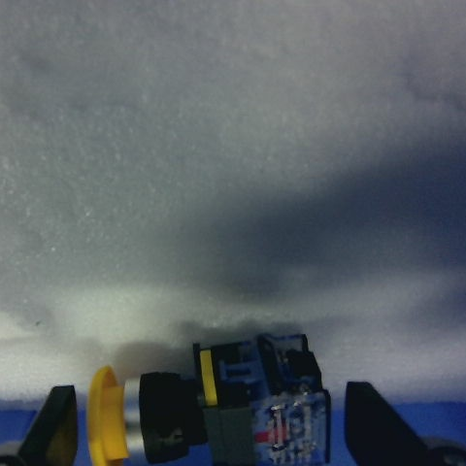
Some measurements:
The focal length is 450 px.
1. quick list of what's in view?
push button switch, two black gripper fingers, white foam-like surface, blue strip
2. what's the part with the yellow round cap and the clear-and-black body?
a push button switch with contact block
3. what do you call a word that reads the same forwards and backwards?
It's called a palindrome.
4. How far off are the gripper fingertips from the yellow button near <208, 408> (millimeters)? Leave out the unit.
19
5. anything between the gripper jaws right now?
a push button switch
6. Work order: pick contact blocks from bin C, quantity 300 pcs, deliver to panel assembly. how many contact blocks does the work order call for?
The work order calls for 300 pcs.
